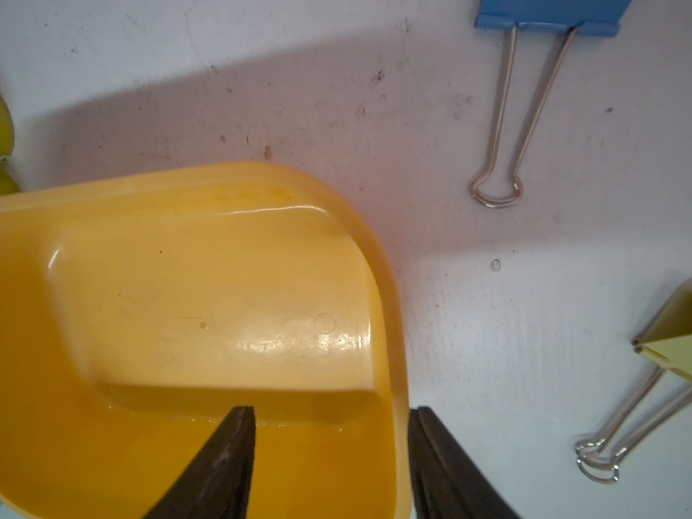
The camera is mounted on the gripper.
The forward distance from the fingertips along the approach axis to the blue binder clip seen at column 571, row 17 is 7.6 cm.
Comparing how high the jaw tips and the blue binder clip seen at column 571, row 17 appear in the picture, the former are lower.
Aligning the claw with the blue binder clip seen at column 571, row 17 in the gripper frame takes 8.8 cm right and 11.6 cm up.
